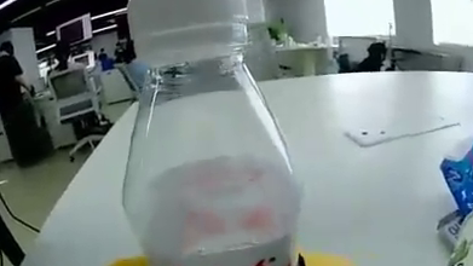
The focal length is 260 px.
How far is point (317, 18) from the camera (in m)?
4.08
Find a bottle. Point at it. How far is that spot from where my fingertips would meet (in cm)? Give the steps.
Where the fingertips would meet: at (216, 245), depth ≈ 12.4 cm
Bottle: at (211, 189), depth ≈ 6.6 cm
Forward = object depth - fingertip depth = 6.6 - 12.4 = -5.8 cm
Right of the fingertips ≈ 0.0 cm
Down from the fingertips ≈ -4.0 cm
Total distance = sqrt(forward^2 + right^2 + down^2) = sqrt((-5.8)^2 + 0.0^2 + (-4.0)^2) = 7.0 cm
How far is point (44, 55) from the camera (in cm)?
427.5
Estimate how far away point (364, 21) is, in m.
2.95
